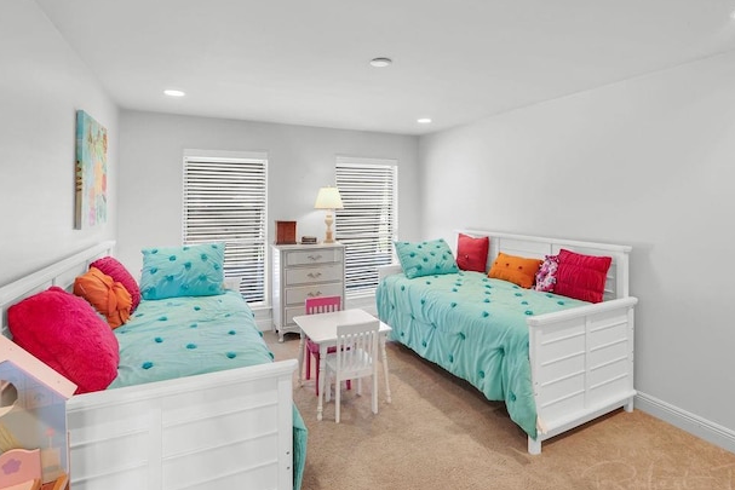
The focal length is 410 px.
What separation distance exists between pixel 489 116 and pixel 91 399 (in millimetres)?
4207

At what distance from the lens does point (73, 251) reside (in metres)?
2.64

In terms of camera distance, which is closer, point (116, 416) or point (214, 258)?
point (116, 416)

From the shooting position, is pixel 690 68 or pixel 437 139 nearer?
pixel 690 68

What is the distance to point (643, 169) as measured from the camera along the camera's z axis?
2977 mm

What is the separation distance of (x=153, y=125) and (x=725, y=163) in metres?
4.83

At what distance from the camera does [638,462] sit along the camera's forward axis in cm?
238

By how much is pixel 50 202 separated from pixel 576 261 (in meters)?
3.55

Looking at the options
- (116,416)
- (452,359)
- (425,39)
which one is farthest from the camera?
(452,359)

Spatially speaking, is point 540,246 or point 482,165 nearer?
point 540,246

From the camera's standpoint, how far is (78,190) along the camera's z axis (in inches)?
103

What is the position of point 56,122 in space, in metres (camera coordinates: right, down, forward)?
(-1.70, -0.67, 2.24)

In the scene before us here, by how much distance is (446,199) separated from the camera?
5.17 meters

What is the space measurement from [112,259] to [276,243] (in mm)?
1893

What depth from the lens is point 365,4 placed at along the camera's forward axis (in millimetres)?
1951

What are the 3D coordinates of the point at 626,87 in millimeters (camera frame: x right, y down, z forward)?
(1954, -1187, 3052)

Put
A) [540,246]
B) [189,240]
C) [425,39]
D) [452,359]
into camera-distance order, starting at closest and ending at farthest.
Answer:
[425,39] → [452,359] → [540,246] → [189,240]

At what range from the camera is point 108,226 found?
3.70m

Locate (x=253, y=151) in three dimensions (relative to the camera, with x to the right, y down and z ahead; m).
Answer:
(-1.30, -1.07, 4.68)

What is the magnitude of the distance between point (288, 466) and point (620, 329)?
8.17 feet

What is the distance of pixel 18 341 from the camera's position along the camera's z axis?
1.56 metres

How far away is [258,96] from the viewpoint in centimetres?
357

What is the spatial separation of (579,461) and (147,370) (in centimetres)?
240
